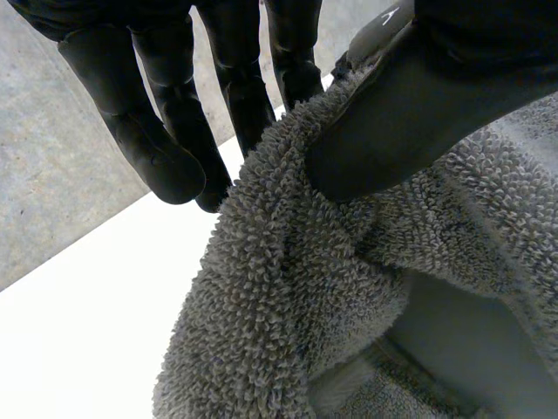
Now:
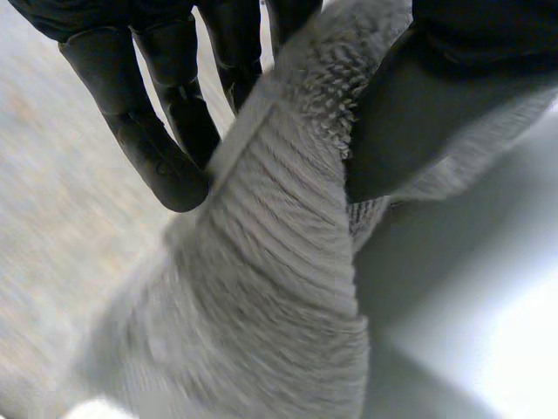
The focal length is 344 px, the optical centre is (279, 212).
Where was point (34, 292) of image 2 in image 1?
out of view
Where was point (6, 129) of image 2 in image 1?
out of view
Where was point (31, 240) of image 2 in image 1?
out of view
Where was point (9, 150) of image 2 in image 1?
out of view
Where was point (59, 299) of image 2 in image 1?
out of view
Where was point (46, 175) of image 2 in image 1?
out of view
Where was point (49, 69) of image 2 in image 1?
out of view
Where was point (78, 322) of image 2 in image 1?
out of view
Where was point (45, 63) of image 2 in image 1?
out of view
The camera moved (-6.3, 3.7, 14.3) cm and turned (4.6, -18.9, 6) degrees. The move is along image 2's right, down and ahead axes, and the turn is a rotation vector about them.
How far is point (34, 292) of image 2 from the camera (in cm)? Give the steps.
In image 1: out of view, so can't triangulate
Depth ≈ 52.9 cm
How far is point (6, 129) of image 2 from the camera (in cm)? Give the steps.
In image 1: out of view, so can't triangulate
Depth ≈ 50.0 cm
